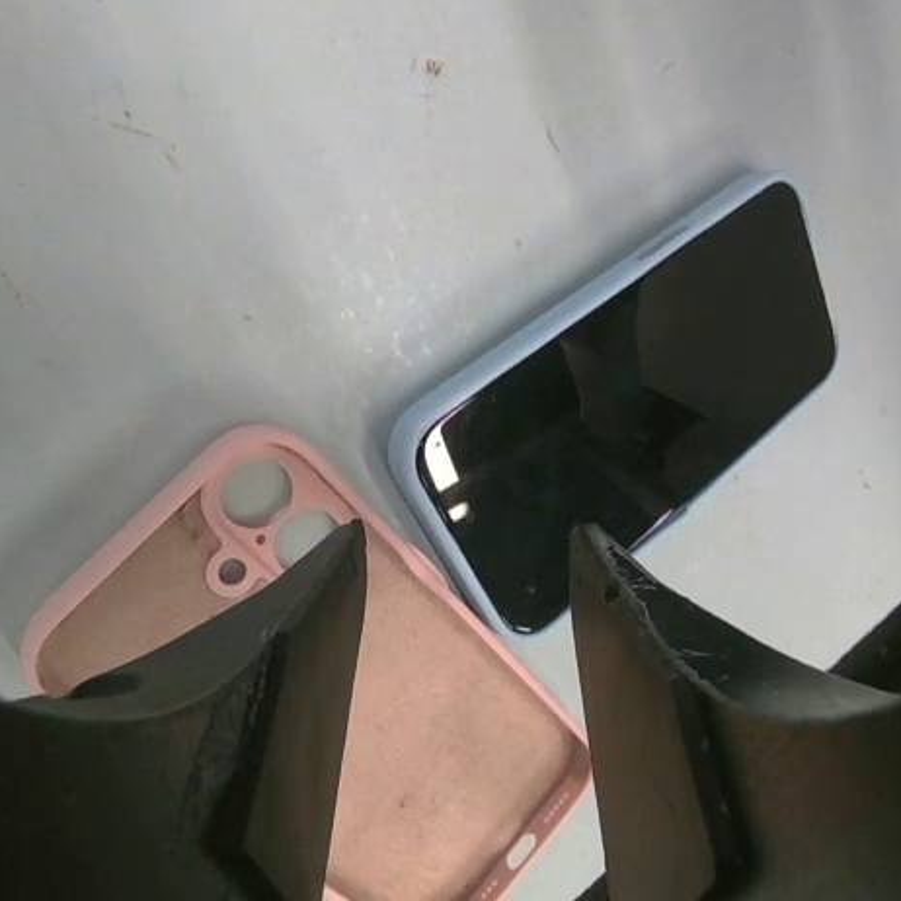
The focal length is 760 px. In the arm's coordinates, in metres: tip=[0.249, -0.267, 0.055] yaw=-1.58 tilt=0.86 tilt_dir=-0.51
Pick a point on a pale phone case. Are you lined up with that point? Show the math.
Pale phone case: pixel (469, 765)
Where the gripper would land if it went straight down: (373, 485)
Error right in the picture ≈ 0.027 m
Error up in the picture ≈ -0.084 m
Picture right, in the arm's axes = (cos(yaw), sin(yaw)) = (cos(-1.58), sin(-1.58)) = (-0.009, -1.000)
Picture up, in the arm's axes = (-sin(yaw), cos(yaw)) = (1.000, -0.009)
Move = error right × picture right + error up × picture up = 0.027 × (-0.009, -1.000) + (-0.084) × (1.000, -0.009) = (-0.084, -0.026) m
Goal = tip + move = (0.249, -0.267) + (-0.084, -0.026) = (0.165, -0.293) m
Distance to move = √((-0.084)² + (-0.026)²) = 0.088 m
Lined up (within 0.02 m)? 0.088 ≥ 0.02, so no
